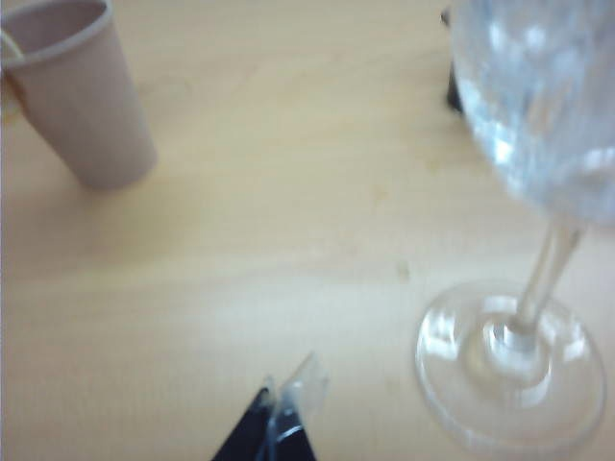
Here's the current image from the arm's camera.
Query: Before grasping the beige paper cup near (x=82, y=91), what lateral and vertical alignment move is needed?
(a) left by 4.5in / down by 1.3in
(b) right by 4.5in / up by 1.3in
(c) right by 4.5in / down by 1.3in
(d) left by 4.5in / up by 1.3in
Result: (d)
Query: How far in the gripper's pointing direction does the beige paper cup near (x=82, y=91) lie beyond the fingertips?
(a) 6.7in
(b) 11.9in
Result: (a)
